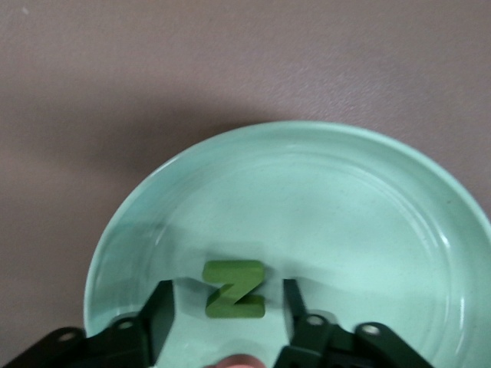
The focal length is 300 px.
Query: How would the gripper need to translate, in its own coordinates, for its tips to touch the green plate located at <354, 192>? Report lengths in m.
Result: 0.063 to the right, 0.058 up, 0.011 back
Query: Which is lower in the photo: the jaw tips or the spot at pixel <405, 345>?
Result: the spot at pixel <405, 345>
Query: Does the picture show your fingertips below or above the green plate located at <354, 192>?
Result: below
